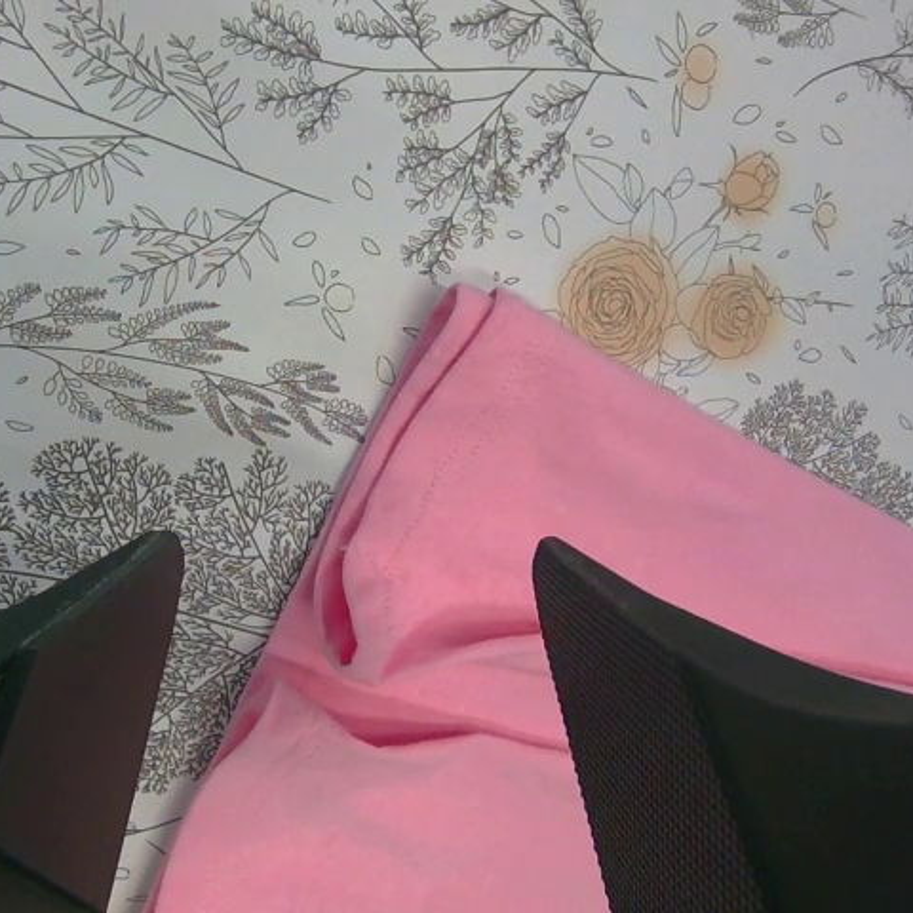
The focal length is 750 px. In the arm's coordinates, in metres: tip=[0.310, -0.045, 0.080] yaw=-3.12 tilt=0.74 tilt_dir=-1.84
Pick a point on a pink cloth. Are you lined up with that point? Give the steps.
Pink cloth: at (392, 775)
Where the gripper would land, going straight down: (295, 488)
Offset right in the picture: about 0.030 m
Offset up in the picture: about -0.095 m
Picture right, in the arm's axes = (cos(yaw), sin(yaw)) = (cos(-3.12), sin(-3.12)) = (-1.000, -0.022)
Picture up, in the arm's axes = (-sin(yaw), cos(yaw)) = (0.022, -1.000)
Move = offset right * picture right + offset up * picture up = 0.030 * (-1.000, -0.022) + (-0.095) * (0.022, -1.000) = (-0.032, 0.094) m
Goal = tip + move = (0.310, -0.045) + (-0.032, 0.094) = (0.278, 0.049) m
Distance to move = sqrt((-0.032)^2 + 0.094^2) = 0.099 m
Lined up (within 0.02 m)? 0.099 >= 0.02, so no
